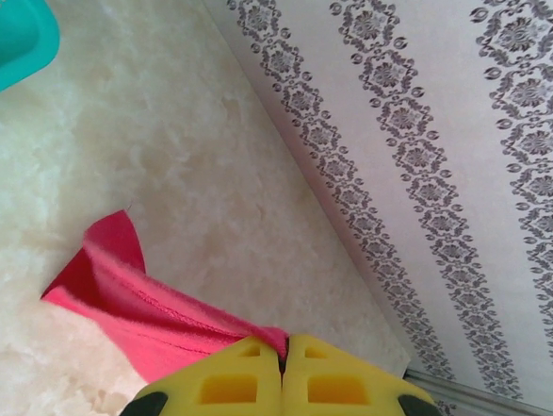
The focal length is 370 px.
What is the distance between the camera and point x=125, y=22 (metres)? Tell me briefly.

From the lens, point x=125, y=22 is about 0.428 metres away.

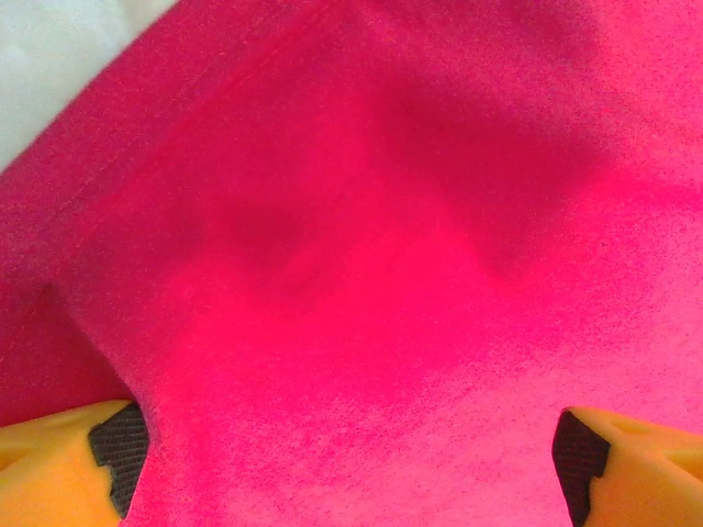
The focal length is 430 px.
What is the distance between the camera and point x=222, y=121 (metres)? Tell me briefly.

From the lens, point x=222, y=121 is about 0.086 metres away.

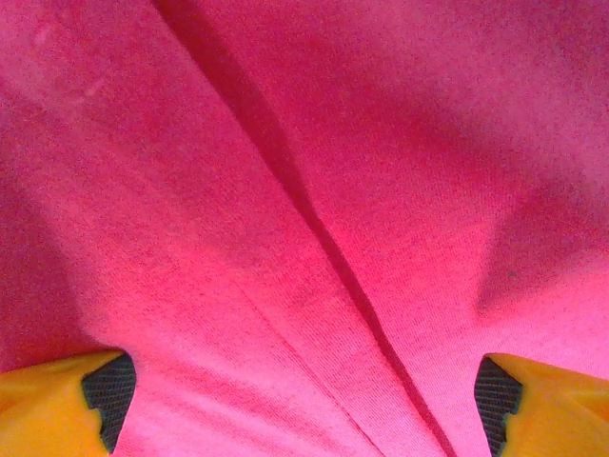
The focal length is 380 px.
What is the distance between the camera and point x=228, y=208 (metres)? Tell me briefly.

From the lens, point x=228, y=208 is about 0.079 metres away.

